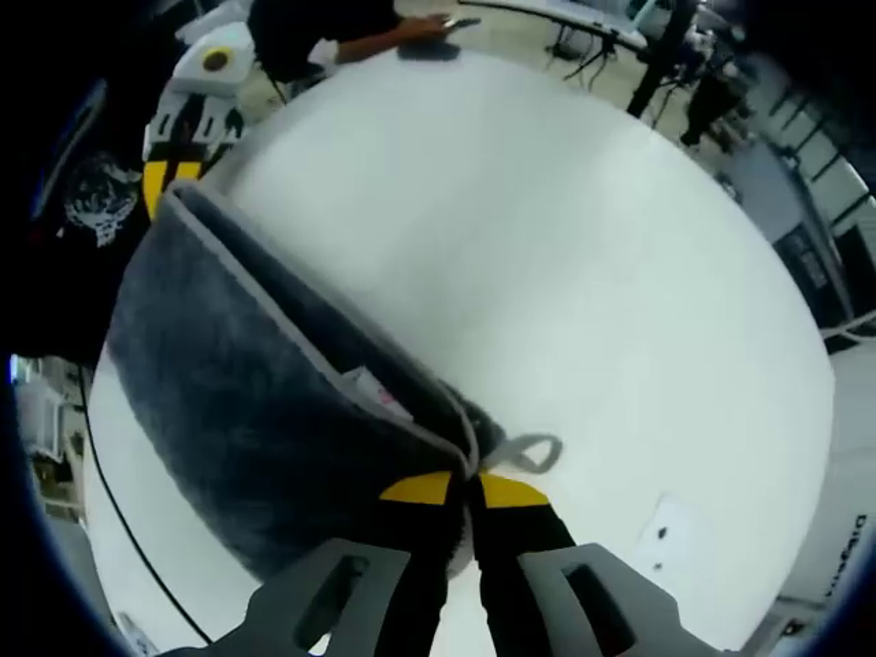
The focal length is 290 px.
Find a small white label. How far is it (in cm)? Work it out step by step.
Pixel: (366, 382)
Endpoints: (351, 369), (404, 418)
Span in pixels = sqrt((404 - 351)**2 + (418 - 369)**2) = 72 px
Real span ~ 3.5 cm
Distance = focal length * real span / span in pixels = 290 * 3.5 / 72 = 14.1 cm
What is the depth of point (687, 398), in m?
0.165
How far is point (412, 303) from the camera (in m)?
0.170
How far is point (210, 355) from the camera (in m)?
0.146
